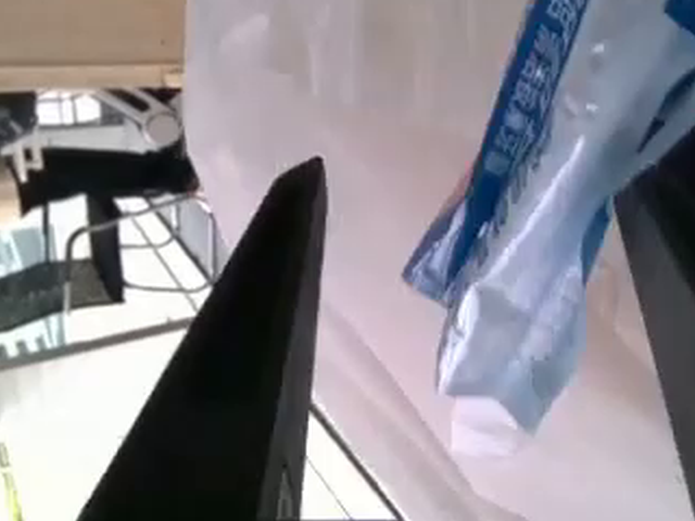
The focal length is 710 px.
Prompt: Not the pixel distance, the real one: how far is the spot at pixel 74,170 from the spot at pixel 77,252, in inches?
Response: 14.5 in

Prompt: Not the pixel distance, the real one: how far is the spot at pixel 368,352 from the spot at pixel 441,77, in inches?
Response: 3.8 in

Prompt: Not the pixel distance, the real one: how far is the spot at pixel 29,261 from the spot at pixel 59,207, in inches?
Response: 13.2 in

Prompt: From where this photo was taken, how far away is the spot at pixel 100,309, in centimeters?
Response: 293.7 cm

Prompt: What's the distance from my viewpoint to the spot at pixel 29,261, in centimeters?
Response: 308.6 cm

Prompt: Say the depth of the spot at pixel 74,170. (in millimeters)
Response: 2738 mm

